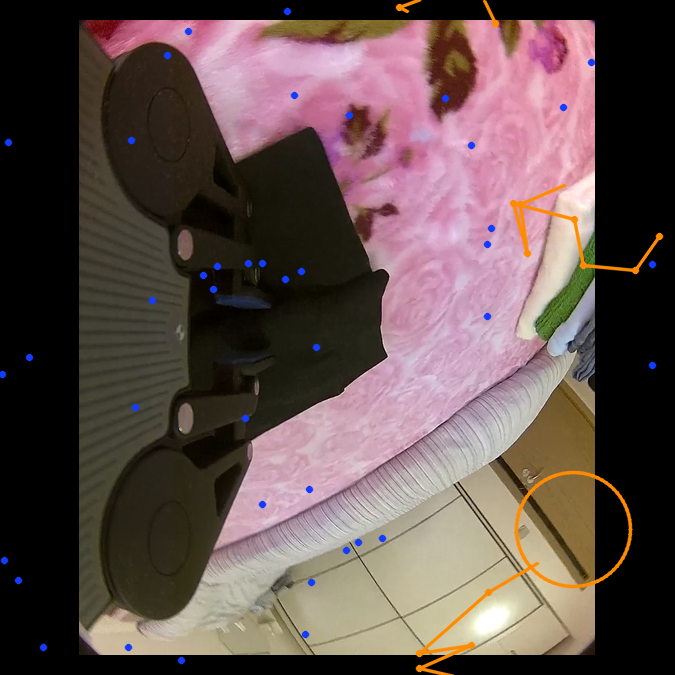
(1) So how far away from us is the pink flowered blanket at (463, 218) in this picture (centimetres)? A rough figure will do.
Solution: 19
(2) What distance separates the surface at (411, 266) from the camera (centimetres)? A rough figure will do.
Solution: 21
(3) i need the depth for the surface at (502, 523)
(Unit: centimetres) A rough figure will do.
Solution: 147
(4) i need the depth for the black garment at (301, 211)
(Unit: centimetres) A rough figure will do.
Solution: 13
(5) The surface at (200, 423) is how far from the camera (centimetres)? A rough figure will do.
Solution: 6
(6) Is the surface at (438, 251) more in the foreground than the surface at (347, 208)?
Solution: Nope
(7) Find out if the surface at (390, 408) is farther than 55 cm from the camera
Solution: Nope
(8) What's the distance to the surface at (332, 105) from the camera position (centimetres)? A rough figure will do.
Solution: 10
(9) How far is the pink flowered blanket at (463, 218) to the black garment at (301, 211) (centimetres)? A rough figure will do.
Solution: 13
